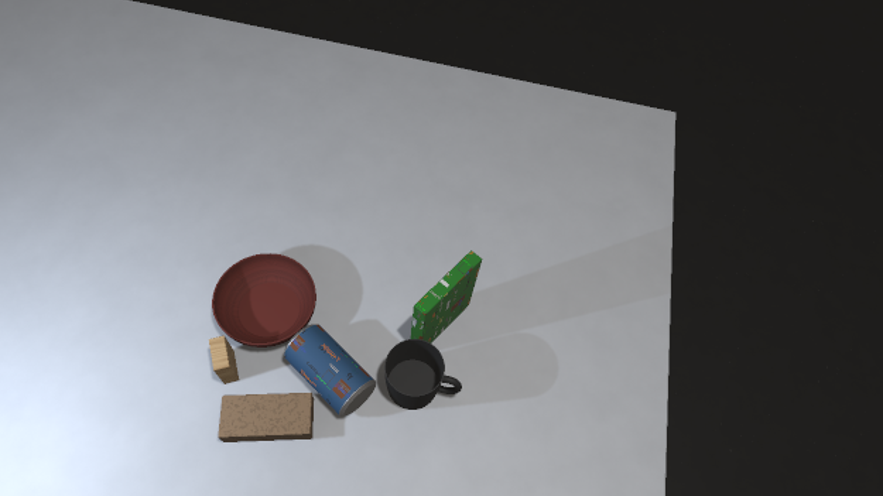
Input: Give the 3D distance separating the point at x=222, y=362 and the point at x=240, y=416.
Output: ~7.5 cm.
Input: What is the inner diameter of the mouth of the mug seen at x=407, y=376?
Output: ~7.7 cm.
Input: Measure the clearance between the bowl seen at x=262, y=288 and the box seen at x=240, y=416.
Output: ~6.6 cm.
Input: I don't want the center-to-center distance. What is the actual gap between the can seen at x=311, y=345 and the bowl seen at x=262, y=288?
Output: ~0.8 cm.
